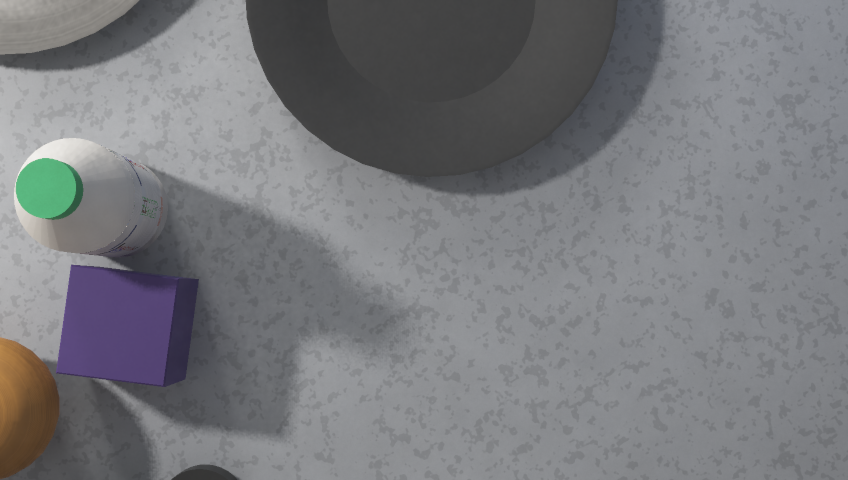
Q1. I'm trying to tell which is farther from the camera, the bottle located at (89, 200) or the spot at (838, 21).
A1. The spot at (838, 21)

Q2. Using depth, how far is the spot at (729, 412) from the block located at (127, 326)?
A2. Roughly 14.3 inches

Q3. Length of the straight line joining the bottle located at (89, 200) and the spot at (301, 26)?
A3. Roughly 7.4 inches

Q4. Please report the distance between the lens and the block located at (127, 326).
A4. Roughly 26.6 inches

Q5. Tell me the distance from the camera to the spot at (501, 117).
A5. Roughly 28.8 inches

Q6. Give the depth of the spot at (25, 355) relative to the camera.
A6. Roughly 27.2 inches

